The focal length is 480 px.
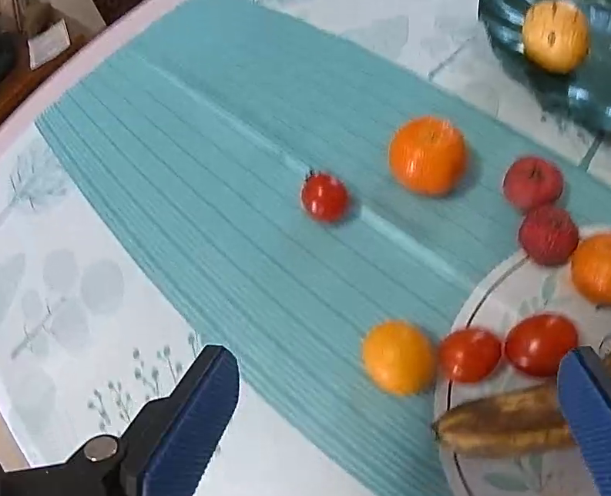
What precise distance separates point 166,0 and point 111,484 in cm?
49.4

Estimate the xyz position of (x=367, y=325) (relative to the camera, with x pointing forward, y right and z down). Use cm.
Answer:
(24.5, 3.2, 4.1)

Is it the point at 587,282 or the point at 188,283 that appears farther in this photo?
the point at 188,283

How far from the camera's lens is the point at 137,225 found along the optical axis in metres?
0.305

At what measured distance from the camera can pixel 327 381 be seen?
0.235 meters

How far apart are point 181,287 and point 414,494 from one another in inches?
6.76

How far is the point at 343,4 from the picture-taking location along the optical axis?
14.97 inches

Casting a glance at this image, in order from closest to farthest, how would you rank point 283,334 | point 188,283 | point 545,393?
point 545,393, point 283,334, point 188,283

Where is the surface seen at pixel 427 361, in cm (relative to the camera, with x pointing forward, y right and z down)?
(20.8, 5.5, 5.3)

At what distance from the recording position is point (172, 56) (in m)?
0.387

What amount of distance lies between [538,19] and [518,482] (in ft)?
0.948

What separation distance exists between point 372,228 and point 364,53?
0.156m

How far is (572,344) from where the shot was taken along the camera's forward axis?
196mm

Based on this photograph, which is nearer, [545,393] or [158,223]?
[545,393]

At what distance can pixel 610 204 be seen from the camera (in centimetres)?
24.7

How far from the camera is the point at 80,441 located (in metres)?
0.243

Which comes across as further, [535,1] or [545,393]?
[535,1]

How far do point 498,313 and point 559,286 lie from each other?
3.9cm

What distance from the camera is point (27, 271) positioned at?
0.308 m

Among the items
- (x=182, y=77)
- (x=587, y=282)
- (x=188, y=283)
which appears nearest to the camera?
(x=587, y=282)

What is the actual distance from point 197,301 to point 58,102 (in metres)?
0.273

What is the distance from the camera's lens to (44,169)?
1.163 ft

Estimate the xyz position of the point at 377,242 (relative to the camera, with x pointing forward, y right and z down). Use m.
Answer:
(0.265, 0.041, -0.003)
